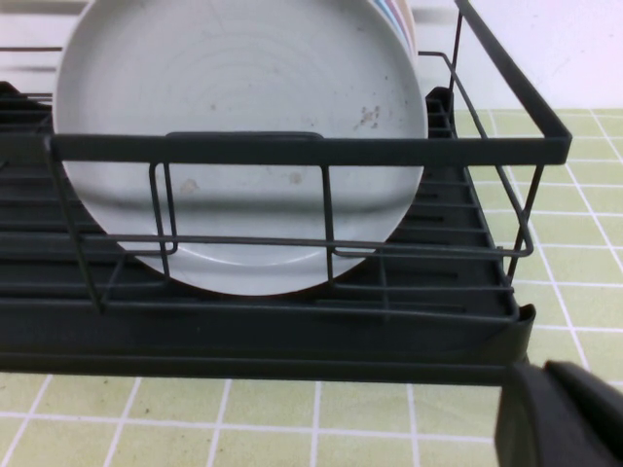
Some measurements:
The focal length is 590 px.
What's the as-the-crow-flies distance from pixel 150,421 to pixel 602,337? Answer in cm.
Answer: 25.8
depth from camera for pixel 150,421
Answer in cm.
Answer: 31.1
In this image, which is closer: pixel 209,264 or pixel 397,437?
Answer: pixel 397,437
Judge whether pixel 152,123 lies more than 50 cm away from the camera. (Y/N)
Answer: N
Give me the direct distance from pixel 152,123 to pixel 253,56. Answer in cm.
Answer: 6.5
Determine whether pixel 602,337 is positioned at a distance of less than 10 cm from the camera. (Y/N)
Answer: N
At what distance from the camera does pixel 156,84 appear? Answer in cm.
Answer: 30.3
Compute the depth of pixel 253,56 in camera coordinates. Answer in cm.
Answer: 29.7
